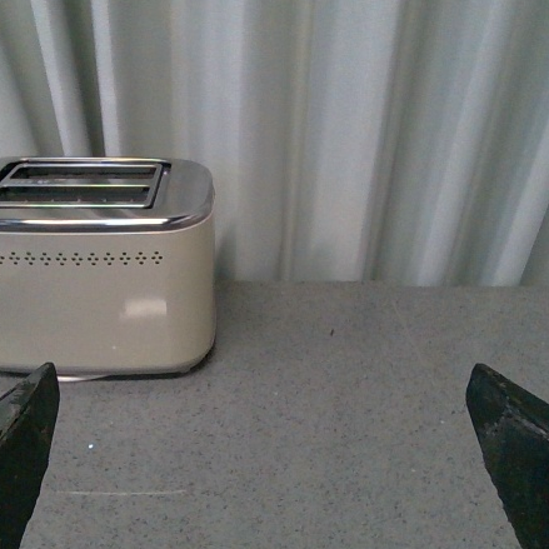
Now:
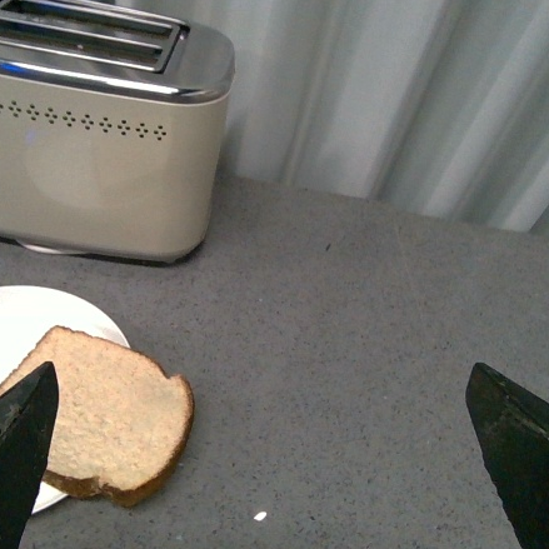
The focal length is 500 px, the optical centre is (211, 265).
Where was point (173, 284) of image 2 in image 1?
[191, 392]
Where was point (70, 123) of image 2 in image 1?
[78, 262]
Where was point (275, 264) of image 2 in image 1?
[285, 357]
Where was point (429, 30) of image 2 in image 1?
[378, 129]
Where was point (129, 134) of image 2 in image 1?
[130, 263]
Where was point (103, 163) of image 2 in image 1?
[111, 291]
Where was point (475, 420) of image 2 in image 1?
on the gripper
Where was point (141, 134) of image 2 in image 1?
[141, 261]
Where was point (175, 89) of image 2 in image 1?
[165, 219]
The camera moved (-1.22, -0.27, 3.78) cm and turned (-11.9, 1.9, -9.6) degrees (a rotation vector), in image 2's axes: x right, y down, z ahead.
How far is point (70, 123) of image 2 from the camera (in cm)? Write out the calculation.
In image 1: (78, 262)
Lens distortion: small
Without the rotation = (78, 262) rotated by (11.9, -1.9, 9.6) degrees = (67, 132)
Shift in y = 132 - 123 = 9 px, too small to triangulate
Estimated depth ≈ 37.0 cm
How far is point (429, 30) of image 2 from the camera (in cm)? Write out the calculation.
In image 1: (378, 129)
Lens distortion: small
Without the rotation = (378, 129) rotated by (11.9, -1.9, 9.6) degrees = (402, 44)
Shift in x = 402 - 429 = -27 px
Pixels from centre = 402 - 211 = 191 px
Depth = (focal length * move right - pixels from centre * move ahead) / shift = (500 * (-1.22) - 191 * 3.78) / (-27) = (-610 - 721.98) / (-27) = -1331.98 / (-27) = 49.3 cm
